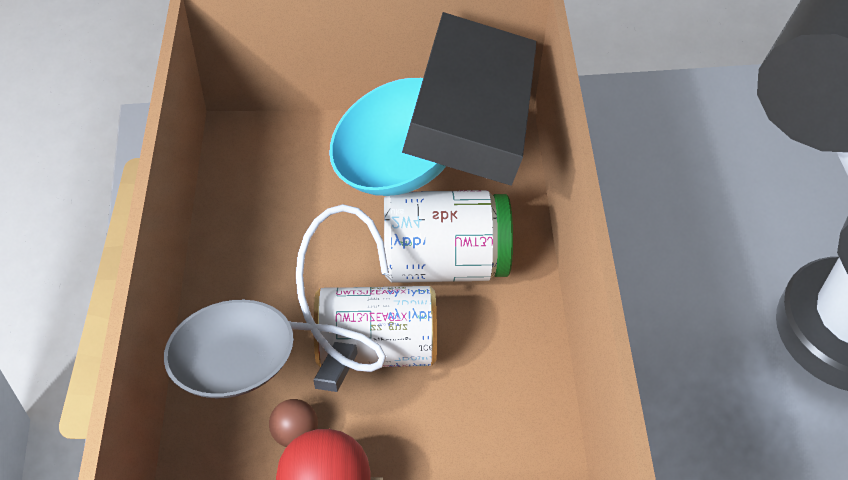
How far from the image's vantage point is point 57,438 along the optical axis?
1687 mm

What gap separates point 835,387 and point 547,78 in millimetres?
422

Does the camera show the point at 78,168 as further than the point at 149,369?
Yes

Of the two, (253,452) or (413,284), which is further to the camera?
(413,284)

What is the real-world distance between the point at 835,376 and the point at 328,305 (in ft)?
1.553

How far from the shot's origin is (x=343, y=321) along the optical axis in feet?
2.925

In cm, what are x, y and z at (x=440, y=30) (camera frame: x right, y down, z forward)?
(1.6, -20.6, 98.3)

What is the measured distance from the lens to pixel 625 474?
2.437 ft

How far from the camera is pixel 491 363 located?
3.116 ft

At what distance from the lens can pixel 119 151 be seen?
111.3 centimetres

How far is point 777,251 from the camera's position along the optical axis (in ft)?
3.427

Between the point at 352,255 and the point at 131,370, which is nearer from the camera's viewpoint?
the point at 131,370

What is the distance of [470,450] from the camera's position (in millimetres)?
893

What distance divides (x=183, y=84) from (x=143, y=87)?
126.9cm

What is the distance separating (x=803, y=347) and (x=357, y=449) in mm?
433

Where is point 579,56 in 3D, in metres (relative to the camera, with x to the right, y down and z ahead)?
(0.359, -0.424, 2.313)

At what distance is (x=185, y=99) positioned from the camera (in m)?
1.030
